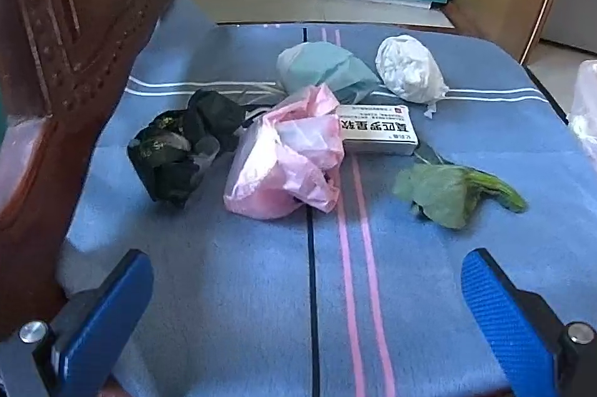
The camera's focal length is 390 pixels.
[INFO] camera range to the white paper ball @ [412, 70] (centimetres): 31.3
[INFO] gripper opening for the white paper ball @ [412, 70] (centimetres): 4.9
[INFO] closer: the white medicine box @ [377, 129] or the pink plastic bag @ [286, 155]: pink plastic bag
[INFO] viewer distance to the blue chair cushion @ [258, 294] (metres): 0.199
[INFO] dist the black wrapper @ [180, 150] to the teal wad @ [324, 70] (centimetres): 12.5
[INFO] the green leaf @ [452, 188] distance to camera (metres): 0.222
